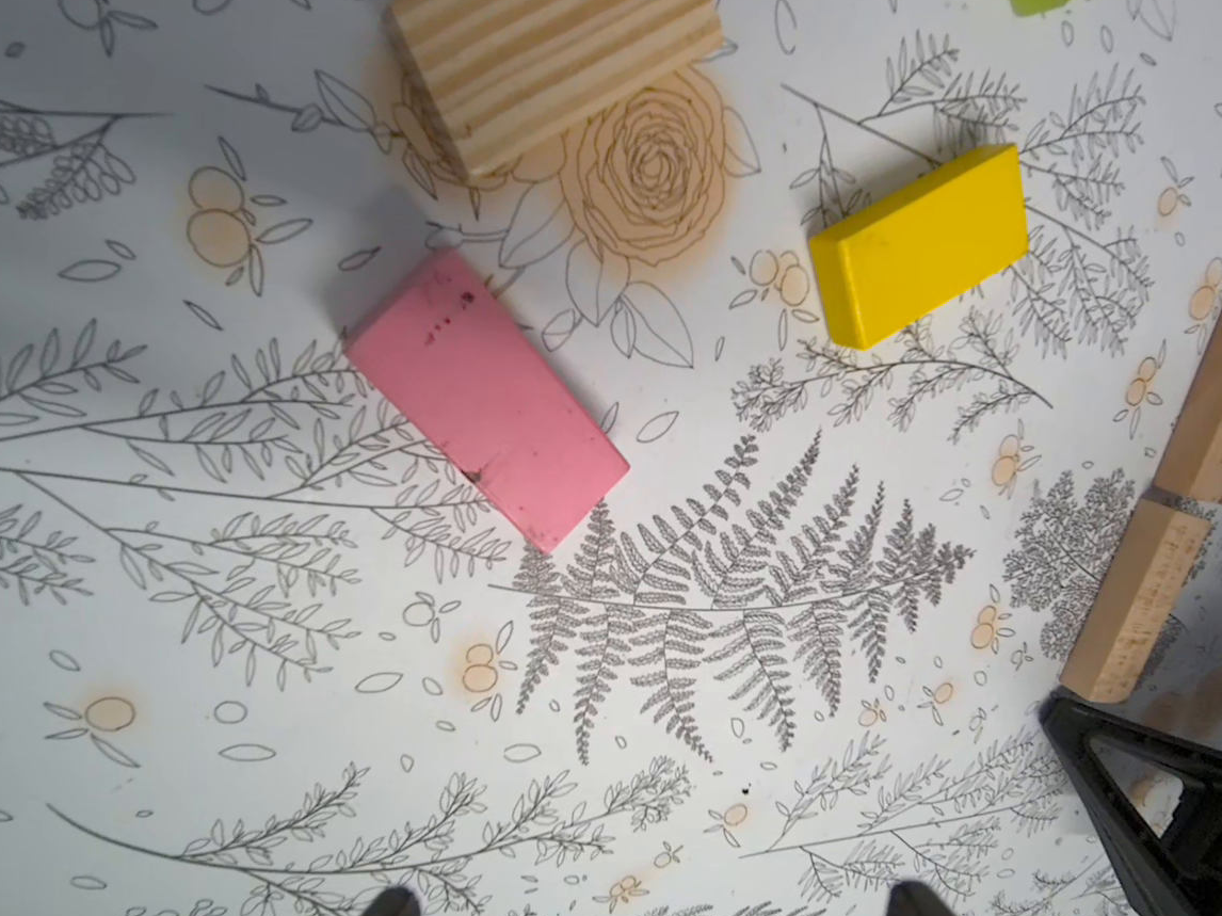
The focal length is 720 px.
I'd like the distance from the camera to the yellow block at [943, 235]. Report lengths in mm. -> 184
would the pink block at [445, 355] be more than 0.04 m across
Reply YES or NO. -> NO
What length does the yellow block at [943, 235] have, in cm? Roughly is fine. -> 6
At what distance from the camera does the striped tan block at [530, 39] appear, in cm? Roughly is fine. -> 13
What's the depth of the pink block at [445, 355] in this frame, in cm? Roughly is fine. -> 14
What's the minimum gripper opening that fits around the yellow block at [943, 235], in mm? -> 31
